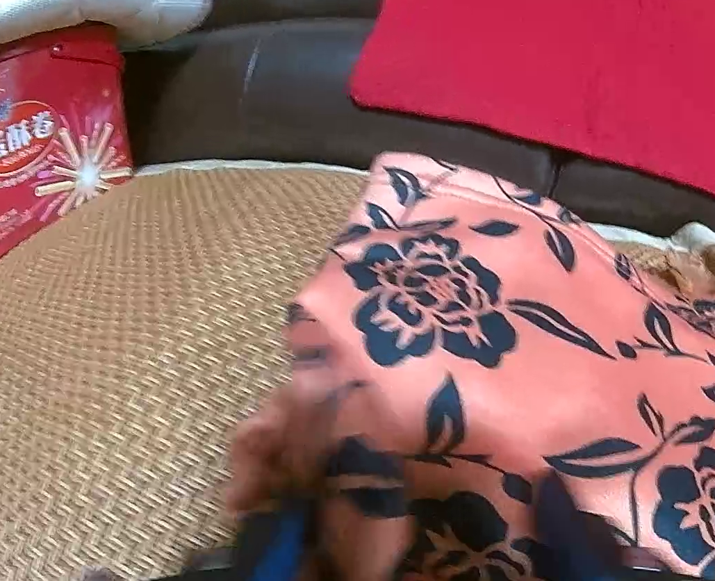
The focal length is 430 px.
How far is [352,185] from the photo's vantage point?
302mm

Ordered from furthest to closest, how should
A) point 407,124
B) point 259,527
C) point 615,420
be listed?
point 407,124 > point 615,420 > point 259,527

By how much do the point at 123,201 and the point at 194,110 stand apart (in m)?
0.167

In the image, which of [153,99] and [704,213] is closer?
[704,213]

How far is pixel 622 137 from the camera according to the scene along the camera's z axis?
346 mm

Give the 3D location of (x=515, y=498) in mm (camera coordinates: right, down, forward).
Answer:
(43, 57, 102)

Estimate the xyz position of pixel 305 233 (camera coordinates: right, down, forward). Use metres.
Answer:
(-0.031, -0.034, 0.252)

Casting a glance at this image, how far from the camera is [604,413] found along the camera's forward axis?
0.120m

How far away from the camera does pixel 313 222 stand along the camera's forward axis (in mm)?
263

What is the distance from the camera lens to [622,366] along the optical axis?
136mm

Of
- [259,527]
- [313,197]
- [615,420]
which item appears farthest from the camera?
[313,197]

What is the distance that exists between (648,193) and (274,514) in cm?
43.7

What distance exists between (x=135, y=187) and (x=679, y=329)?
43.6 centimetres

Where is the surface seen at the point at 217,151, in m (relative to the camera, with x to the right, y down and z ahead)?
(-0.161, -0.160, 0.451)

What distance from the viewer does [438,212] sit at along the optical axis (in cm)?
21.7

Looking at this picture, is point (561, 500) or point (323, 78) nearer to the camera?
point (561, 500)

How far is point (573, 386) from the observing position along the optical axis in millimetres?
130

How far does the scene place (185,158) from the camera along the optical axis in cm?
46.1

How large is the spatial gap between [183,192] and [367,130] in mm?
189

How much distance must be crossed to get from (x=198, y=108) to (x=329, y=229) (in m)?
0.314

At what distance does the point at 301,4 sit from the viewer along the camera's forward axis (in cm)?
40.5

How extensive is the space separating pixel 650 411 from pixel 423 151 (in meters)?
0.341
